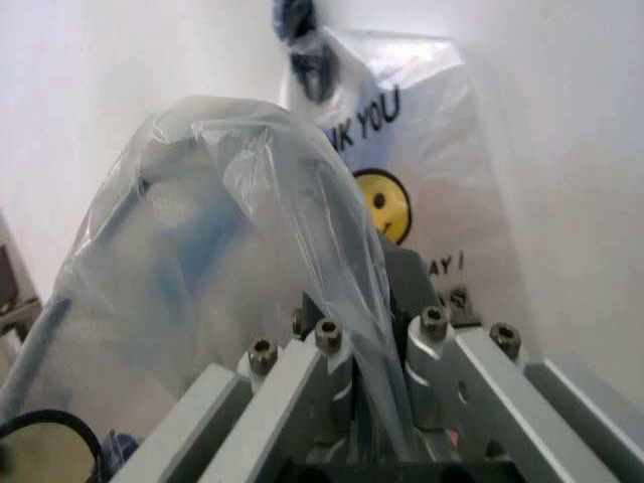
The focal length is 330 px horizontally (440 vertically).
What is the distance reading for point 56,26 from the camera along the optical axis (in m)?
0.540

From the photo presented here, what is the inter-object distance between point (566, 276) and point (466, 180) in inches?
5.14

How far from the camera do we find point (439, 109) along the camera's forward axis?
12.94 inches

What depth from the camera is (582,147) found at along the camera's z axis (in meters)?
0.312

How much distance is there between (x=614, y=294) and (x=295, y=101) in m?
0.380

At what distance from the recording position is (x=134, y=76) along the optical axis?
19.85 inches

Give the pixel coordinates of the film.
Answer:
(352, 303)

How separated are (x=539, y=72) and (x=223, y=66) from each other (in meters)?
0.370

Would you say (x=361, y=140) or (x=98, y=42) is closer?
(x=361, y=140)

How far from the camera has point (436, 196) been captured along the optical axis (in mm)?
356

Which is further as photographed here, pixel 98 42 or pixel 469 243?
pixel 98 42

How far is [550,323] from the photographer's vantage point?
355mm

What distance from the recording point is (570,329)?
350 millimetres

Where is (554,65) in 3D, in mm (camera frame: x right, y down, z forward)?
(224, -126, 307)

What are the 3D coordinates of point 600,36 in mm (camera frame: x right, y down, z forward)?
(252, -139, 291)

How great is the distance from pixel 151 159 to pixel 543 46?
34.8 centimetres

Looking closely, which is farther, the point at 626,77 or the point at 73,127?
the point at 73,127

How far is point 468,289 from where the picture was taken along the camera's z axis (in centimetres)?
37.3
